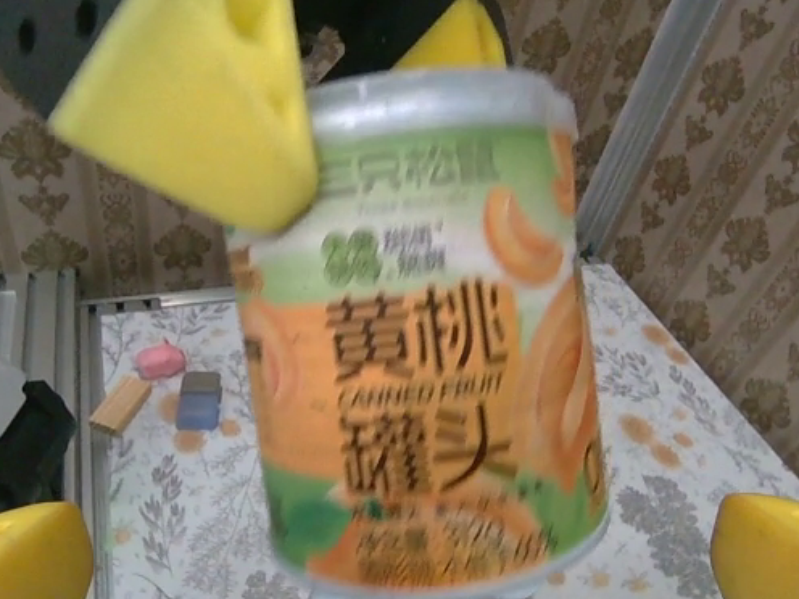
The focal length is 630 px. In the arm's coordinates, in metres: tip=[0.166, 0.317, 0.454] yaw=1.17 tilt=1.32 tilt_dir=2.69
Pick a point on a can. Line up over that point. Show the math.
Can: at (422, 322)
Where the gripper would land: (386, 572)
Error right in the image ≈ 0.000 m
Error up in the image ≈ 0.025 m
Image right, in the arm's axes = (cos(yaw), sin(yaw)) = (cos(1.17), sin(1.17)) = (0.390, 0.921)
Image up, in the arm's axes = (-sin(yaw), cos(yaw)) = (-0.921, 0.390)
Move = error right × image right + error up × image up = 0.000 × (0.390, 0.921) + 0.025 × (-0.921, 0.390) = (-0.023, 0.010) m
Goal = tip + move = (0.166, 0.317) + (-0.023, 0.010) = (0.143, 0.327) m
Length of the move = √((-0.023)² + 0.010²) = 0.025 m
Lined up before moving (within 0.02 m)? 0.025 ≥ 0.02, so no
